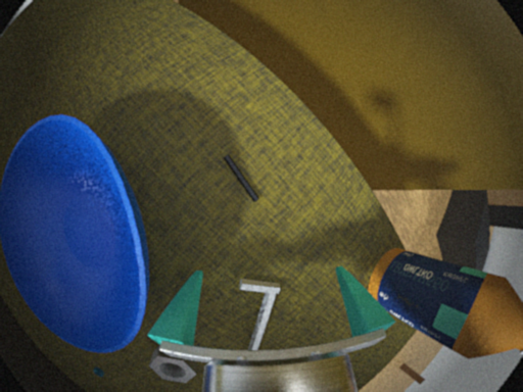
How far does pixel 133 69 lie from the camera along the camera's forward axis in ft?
0.375

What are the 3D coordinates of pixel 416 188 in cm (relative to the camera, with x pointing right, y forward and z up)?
(51.9, 49.2, 2.6)

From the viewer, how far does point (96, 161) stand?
0.313 ft

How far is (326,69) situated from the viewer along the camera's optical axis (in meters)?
0.445

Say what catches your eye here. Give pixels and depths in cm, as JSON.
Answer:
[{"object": "hex key", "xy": [264, 308], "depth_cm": 13.4}, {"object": "bottle", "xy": [432, 292], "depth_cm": 9.4}, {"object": "bowl", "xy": [74, 236], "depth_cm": 10.3}, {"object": "nut", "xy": [172, 369], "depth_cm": 11.4}]

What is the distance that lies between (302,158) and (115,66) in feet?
0.632

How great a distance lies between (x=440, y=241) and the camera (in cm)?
104.6

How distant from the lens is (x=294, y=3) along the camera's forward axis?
305 mm

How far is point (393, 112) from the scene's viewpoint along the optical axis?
0.383 m

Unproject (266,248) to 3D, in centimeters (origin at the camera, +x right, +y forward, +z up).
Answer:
(0.4, 14.1, -4.0)

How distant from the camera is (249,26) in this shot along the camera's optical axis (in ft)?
1.548

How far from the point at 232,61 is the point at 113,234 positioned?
170 millimetres

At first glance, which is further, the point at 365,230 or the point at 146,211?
the point at 365,230

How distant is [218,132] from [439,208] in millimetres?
1757

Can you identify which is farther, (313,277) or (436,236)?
(436,236)

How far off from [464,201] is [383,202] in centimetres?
105.3

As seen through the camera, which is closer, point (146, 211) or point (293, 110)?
point (146, 211)

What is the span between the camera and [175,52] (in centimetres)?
12.2
